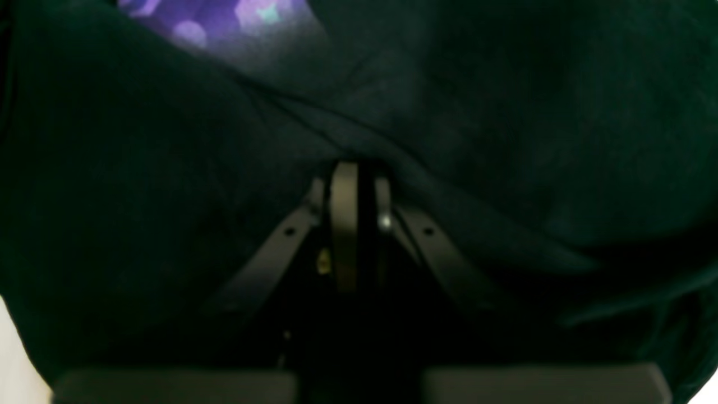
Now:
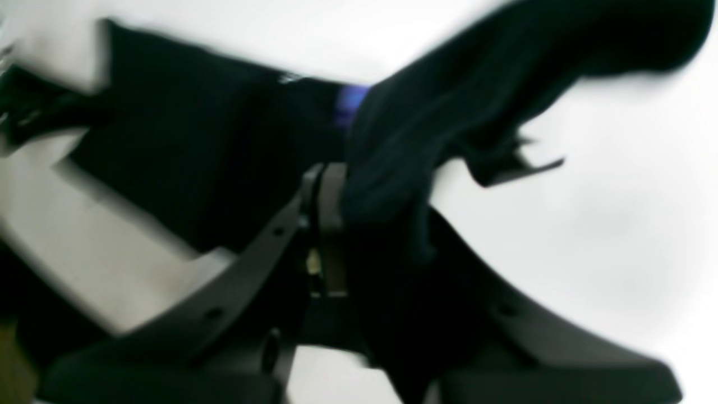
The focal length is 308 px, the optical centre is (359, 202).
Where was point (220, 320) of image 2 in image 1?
on the gripper
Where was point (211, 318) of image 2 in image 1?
on the gripper
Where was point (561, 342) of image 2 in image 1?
on the gripper
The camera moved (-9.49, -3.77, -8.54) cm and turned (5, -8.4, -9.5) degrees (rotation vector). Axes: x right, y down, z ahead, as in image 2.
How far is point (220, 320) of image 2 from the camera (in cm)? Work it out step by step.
Match in image 1: it moves with the camera, so can't triangulate
Depth by eye ≈ 5.4 cm
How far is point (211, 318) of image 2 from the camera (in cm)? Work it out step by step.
Match in image 1: it moves with the camera, so can't triangulate
Depth by eye ≈ 5.4 cm
